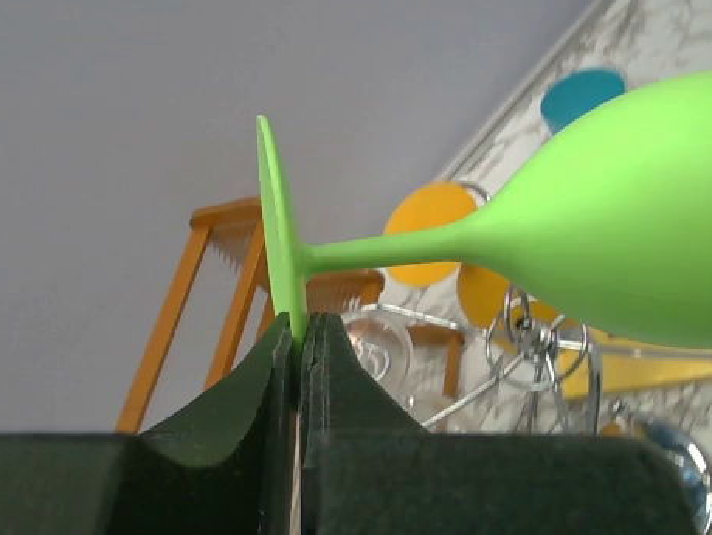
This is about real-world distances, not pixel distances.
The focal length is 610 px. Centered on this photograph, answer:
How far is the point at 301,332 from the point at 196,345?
0.44m

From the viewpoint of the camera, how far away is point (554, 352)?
0.34 meters

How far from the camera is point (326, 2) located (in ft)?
2.27

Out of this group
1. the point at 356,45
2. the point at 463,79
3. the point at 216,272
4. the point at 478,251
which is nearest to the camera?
the point at 478,251

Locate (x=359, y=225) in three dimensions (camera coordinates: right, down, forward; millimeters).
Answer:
(4, -60, 866)

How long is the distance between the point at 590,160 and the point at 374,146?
27.24 inches

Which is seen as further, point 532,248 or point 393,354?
point 393,354

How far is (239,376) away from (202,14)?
1.976 feet

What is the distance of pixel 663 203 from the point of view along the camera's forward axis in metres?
0.14

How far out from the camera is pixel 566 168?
151 mm

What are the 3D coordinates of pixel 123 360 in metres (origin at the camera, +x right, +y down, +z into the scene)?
(-0.283, 0.113, 0.731)

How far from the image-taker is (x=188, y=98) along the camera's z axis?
64.5 centimetres

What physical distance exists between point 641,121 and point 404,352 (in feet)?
0.76

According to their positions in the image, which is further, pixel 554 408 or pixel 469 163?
pixel 469 163

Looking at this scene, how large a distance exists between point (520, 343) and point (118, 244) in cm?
48.6

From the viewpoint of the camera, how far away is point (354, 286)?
652 mm

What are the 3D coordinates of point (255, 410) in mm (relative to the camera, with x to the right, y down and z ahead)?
(-14, 20, 86)

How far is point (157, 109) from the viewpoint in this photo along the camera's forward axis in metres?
0.63

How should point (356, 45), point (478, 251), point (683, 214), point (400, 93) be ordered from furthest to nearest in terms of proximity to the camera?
point (400, 93) → point (356, 45) → point (478, 251) → point (683, 214)

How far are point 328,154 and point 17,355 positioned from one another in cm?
43.3

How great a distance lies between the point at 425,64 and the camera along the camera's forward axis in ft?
2.68

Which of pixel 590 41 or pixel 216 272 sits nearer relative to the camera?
pixel 216 272

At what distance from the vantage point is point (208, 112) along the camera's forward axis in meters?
0.67
